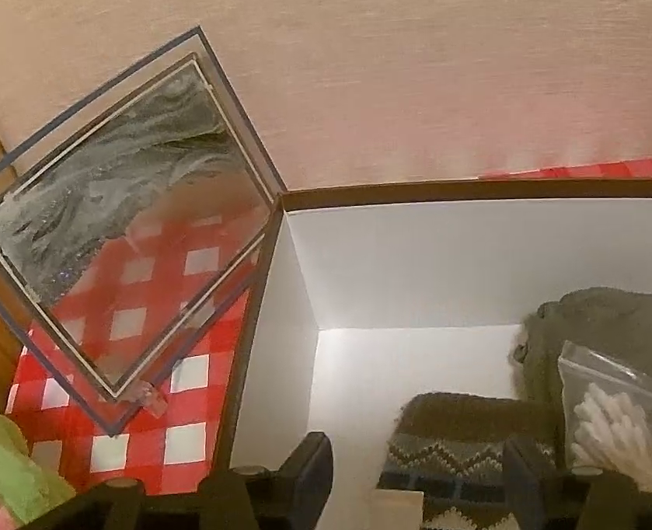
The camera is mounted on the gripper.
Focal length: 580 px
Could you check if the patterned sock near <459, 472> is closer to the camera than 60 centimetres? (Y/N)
Y
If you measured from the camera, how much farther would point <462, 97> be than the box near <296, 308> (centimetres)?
10.9 centimetres more distance.
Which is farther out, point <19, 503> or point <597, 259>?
Point <597, 259> is further away.
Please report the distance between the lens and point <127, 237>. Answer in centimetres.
Depth: 34.7 centimetres.
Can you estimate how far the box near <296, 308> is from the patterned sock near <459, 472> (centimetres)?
Close to 12.7 centimetres.
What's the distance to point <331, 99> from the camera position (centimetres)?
43.7 centimetres from the camera.
